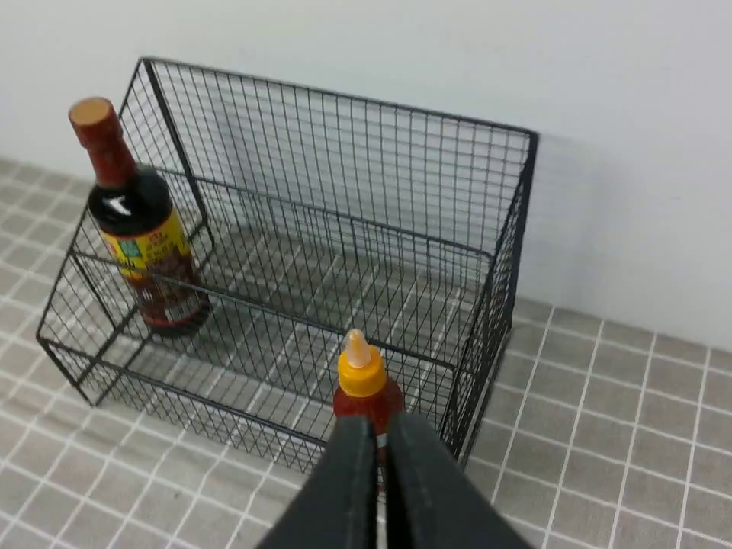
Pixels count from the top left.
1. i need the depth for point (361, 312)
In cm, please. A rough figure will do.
About 74 cm
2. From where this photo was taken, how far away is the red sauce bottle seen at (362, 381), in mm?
About 462 mm
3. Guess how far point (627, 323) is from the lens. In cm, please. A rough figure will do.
About 72 cm
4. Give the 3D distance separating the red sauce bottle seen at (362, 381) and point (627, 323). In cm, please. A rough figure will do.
About 38 cm
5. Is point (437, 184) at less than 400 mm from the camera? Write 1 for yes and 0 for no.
0
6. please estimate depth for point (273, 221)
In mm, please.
About 745 mm
